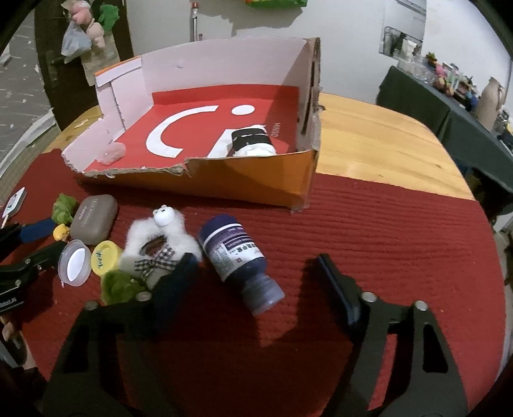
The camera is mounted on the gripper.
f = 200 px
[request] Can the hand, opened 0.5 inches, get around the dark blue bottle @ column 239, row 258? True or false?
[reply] false
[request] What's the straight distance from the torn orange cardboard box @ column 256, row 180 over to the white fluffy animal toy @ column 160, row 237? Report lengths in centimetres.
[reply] 7.6 centimetres
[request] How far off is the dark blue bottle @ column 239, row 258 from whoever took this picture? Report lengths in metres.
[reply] 0.098 metres
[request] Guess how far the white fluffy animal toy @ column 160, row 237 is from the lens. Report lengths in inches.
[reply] 4.9 inches
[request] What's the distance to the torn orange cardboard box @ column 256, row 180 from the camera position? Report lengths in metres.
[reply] 0.116 metres
